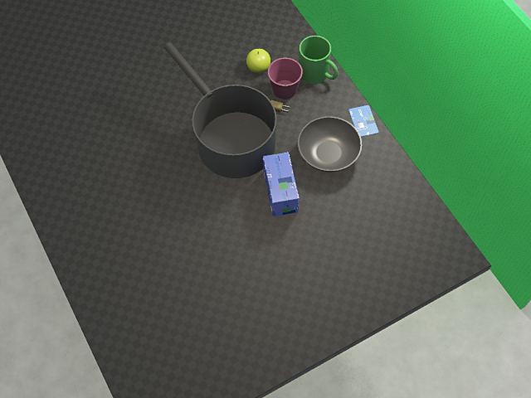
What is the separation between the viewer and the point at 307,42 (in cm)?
198.2

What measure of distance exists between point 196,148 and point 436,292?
676 mm

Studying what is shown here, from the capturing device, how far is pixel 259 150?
5.926ft

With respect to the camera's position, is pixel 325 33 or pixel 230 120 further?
pixel 325 33

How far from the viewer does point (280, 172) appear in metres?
1.812

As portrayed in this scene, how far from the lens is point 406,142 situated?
2692 millimetres

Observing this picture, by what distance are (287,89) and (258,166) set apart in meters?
0.220

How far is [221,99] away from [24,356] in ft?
3.664

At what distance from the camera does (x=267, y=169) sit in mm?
1815

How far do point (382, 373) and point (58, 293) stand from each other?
1076 millimetres

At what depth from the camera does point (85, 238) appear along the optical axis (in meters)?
1.820

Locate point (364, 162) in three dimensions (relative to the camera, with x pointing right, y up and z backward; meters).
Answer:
(0.244, 0.091, -1.906)

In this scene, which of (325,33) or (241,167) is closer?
(241,167)

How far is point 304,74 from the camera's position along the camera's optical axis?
1996 millimetres

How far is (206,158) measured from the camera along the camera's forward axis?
6.110ft

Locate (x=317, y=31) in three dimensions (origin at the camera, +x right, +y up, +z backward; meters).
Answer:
(0.199, 0.643, -2.964)
